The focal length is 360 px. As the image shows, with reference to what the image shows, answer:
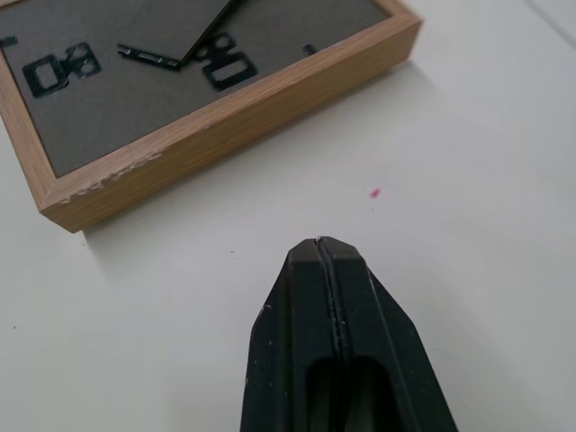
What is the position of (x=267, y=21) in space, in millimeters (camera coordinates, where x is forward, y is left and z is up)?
(153, 7, 85)

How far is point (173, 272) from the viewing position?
0.431 feet

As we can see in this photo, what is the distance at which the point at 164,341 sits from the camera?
0.12 meters

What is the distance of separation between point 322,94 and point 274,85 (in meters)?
0.03

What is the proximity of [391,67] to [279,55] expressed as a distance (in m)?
0.06

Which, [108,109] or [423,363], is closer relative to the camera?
[423,363]

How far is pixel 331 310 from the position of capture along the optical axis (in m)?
0.07

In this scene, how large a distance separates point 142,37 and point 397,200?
0.412ft

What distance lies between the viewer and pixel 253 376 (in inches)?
2.39

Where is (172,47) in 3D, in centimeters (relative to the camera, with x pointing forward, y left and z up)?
(14.4, 4.5, 6.9)

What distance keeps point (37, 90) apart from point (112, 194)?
5.5 cm

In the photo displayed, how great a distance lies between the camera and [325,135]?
15.6 cm

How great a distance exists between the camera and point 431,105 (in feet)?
0.54

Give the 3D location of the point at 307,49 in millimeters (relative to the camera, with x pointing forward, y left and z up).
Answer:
(146, -10, 69)

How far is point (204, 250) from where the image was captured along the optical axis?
135 millimetres

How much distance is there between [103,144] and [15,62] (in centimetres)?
5.9

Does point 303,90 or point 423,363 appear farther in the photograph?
point 303,90

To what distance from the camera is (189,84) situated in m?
0.14

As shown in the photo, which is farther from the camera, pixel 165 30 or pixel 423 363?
pixel 165 30

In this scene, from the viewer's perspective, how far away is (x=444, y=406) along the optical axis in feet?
0.18

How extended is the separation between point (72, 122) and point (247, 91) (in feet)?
0.22
